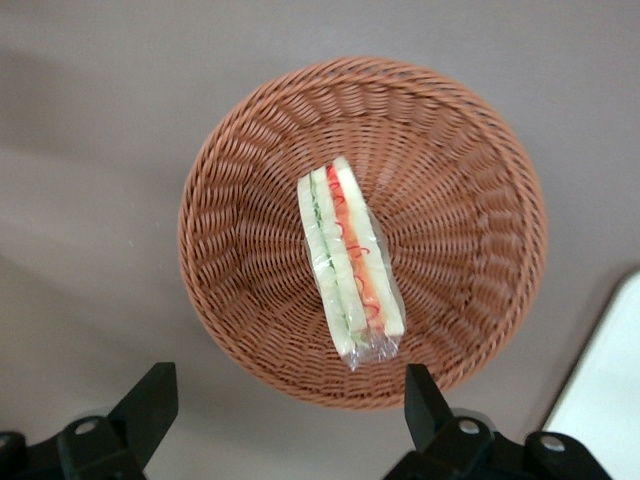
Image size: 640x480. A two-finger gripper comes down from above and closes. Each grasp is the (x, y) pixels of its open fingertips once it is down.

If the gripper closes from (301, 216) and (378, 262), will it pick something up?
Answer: No

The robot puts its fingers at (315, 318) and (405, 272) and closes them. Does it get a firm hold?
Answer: Yes

